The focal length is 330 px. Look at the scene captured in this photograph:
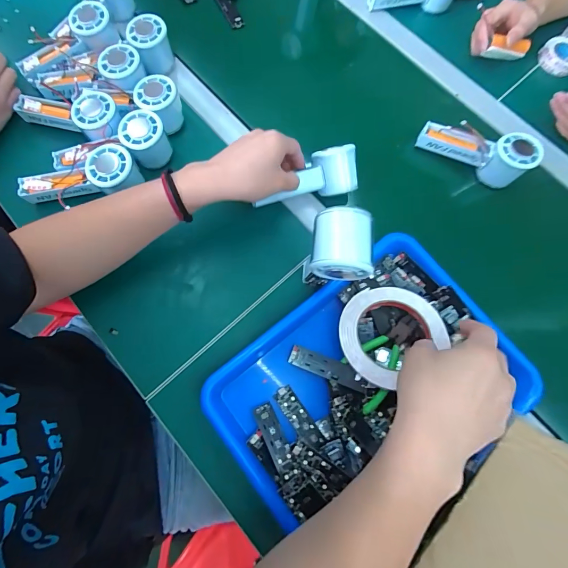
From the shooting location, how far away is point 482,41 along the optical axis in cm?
51.6

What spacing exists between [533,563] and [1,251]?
0.50 meters

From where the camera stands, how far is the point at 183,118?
0.46 metres

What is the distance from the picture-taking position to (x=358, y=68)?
2.283 feet

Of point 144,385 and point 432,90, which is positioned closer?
point 144,385

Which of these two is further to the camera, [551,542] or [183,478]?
[183,478]

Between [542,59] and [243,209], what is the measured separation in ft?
1.92

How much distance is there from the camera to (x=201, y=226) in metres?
0.43

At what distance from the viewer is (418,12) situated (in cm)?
59.1

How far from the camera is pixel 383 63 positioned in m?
0.65

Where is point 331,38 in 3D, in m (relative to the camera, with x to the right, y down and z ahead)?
(0.095, -0.514, 0.662)

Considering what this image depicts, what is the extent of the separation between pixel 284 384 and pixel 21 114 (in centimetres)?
51.4

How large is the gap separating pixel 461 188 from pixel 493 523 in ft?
1.47

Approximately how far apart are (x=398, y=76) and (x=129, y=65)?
50.4 centimetres

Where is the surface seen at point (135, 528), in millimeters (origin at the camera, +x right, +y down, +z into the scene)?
(-205, 330, 458)

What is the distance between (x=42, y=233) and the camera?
0.31m

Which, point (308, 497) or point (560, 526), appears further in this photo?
point (308, 497)

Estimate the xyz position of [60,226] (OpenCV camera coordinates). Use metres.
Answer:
(-0.232, -0.059, 0.313)

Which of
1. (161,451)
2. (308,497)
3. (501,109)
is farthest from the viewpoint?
(501,109)

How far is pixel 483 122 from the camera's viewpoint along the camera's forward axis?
1.935ft

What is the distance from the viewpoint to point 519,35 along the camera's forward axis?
0.51m

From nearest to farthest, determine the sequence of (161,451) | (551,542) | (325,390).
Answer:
(551,542) → (325,390) → (161,451)

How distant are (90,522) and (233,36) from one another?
0.97m
